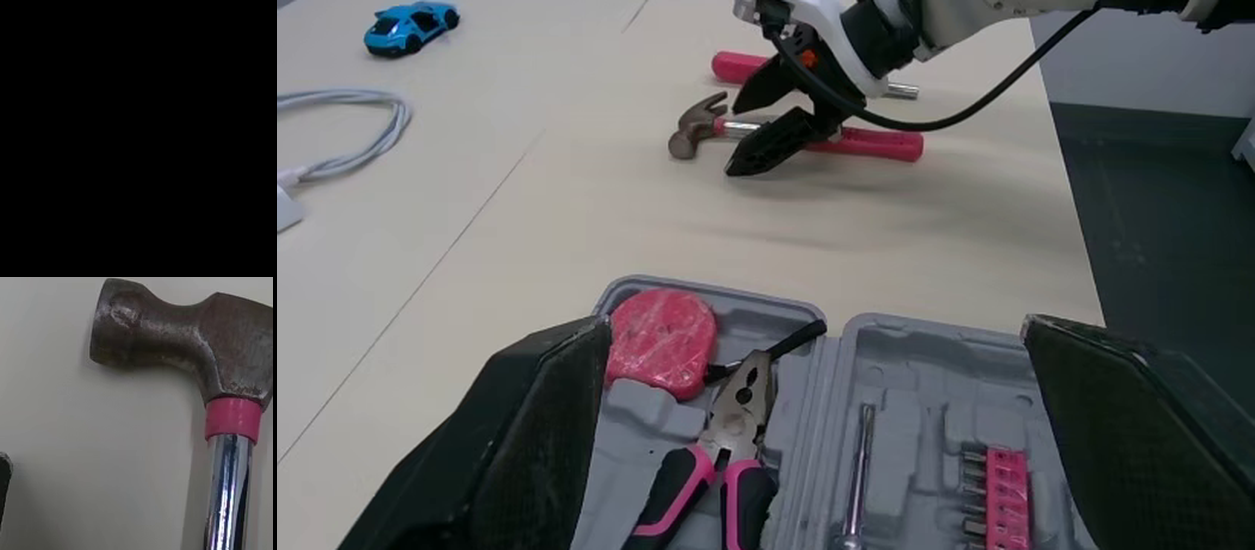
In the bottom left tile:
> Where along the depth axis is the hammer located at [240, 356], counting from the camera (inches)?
4.1
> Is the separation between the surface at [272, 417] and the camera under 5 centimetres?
no
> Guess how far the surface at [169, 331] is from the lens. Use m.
0.107
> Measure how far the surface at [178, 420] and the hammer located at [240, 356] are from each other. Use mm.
21
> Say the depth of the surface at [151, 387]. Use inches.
4.6
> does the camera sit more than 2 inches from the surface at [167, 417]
yes
